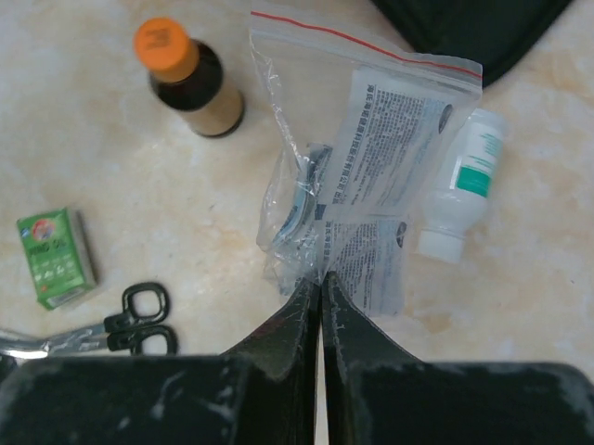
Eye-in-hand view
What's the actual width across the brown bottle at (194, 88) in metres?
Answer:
roughly 0.04 metres
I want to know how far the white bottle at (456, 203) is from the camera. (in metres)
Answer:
Roughly 0.25 metres from the viewpoint.
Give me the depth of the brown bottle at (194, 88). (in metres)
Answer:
Approximately 0.23 metres.
